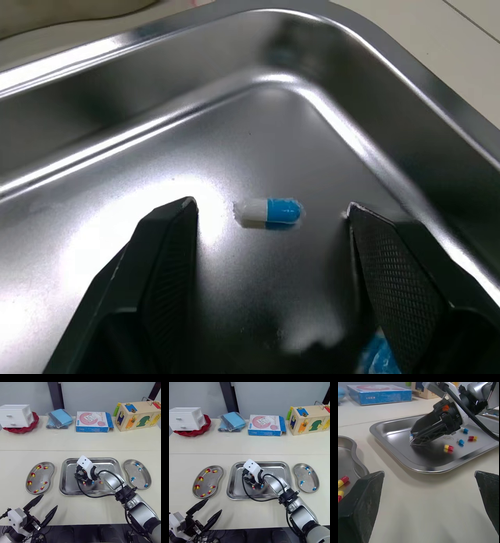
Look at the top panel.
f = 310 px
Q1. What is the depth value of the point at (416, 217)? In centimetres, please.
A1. Roughly 10.8 cm.

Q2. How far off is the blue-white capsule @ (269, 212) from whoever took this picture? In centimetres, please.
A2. 10.1 cm, roughly.

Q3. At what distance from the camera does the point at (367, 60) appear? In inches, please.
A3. Looks like 4.3 in.

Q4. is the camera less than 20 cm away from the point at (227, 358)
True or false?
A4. true

